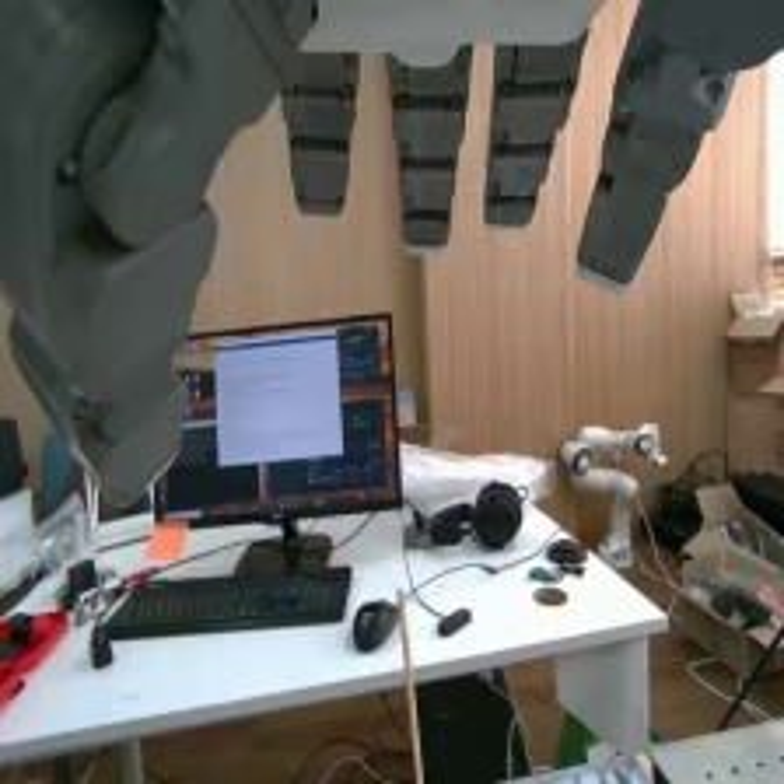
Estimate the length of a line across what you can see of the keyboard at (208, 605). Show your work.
Physical size ≈ 43.6 cm
Edge pixels: (116, 613), (349, 594)
Size in pixels = √((349 - 116)² + (613 - 594)²) = 234 px
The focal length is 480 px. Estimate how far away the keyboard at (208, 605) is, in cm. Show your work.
Depth = focal length · physical size / size in pixels = 480 · 43.6 / 234 = 89.4 cm
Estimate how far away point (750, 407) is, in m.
2.845
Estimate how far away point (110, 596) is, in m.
0.967
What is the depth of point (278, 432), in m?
1.044
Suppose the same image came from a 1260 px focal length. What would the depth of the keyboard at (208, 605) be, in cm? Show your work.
Depth = focal length · physical size / size in pixels = 1260 · 43.6 / 234 = 234.8 cm
